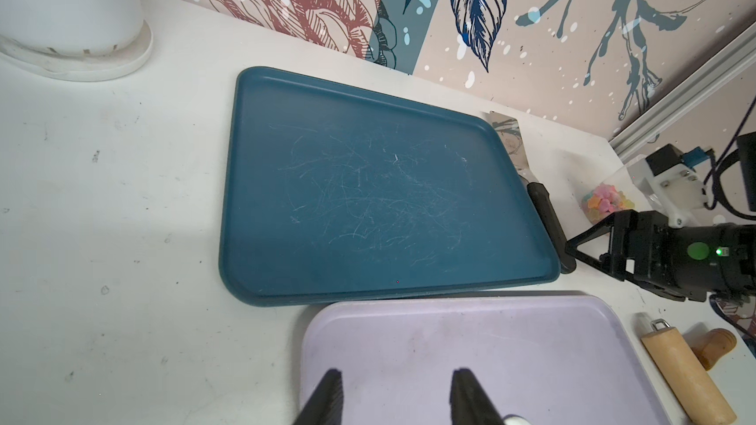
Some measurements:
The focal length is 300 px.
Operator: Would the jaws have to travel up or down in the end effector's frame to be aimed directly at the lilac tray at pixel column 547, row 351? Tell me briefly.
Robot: Move the gripper down.
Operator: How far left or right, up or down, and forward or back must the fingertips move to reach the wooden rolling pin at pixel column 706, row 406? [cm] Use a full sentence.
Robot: To land the fingertips on the wooden rolling pin at pixel column 706, row 406, translate the gripper 34.1 centimetres right, 23.8 centimetres down and 13.8 centimetres forward.
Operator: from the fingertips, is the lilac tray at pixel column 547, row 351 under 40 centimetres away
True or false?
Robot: True.
